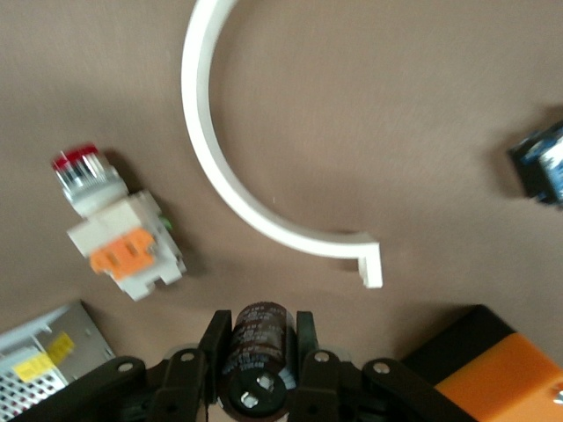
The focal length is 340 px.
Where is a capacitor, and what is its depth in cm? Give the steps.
Position in the image: (259, 381)
Edges: (229, 354), (296, 373)
Span in the image = √((296 − 229)² + (373 − 354)²) = 70 px
Real span ≈ 2.6 cm
Distance = focal length × real span ÷ span in the image = 340 × 2.6 ÷ 70 = 12.6 cm
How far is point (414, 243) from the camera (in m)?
0.19
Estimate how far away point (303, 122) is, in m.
0.18
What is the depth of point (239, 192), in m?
0.17
